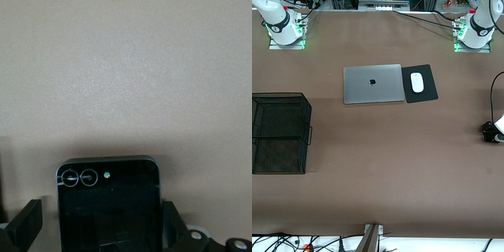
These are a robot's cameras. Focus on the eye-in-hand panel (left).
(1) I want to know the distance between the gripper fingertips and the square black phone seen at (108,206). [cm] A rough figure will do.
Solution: 3
